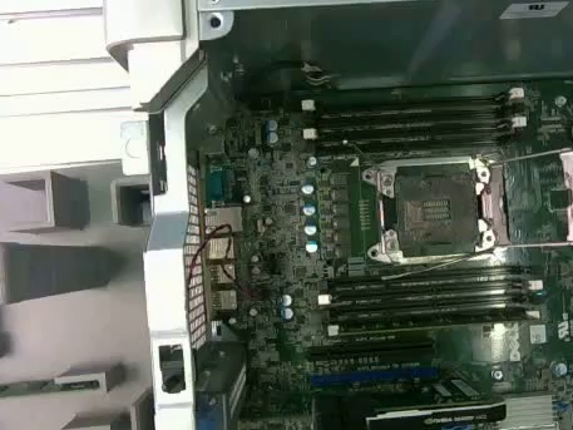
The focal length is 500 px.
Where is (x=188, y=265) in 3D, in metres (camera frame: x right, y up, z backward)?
(-0.042, -0.022, -0.216)

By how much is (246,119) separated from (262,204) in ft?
0.21

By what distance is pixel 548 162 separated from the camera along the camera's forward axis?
1.172 ft

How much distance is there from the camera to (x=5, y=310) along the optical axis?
37.0cm

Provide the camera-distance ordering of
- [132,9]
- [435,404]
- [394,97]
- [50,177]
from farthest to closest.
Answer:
[394,97] → [50,177] → [435,404] → [132,9]

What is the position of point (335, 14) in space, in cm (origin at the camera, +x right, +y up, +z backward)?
(2.2, 9.1, -22.6)

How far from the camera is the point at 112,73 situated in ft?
1.27

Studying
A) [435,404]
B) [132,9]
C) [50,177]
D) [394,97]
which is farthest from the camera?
[394,97]

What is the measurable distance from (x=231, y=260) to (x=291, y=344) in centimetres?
7.5

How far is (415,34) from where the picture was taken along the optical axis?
263 millimetres

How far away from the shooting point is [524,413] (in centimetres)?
33.8

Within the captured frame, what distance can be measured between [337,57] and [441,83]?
105 mm

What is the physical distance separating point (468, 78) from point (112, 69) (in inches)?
10.50

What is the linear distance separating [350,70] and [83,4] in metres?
0.22

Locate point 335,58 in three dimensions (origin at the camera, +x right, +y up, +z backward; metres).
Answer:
(0.029, 0.094, -0.299)

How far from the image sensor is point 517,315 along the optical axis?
1.121 ft

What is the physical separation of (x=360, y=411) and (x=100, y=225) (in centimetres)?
28.5

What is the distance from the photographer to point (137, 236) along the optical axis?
37.2 cm

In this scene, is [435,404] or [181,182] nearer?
[181,182]

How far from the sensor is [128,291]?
0.37 m

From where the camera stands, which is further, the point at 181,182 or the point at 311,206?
the point at 311,206

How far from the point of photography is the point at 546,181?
35.7cm
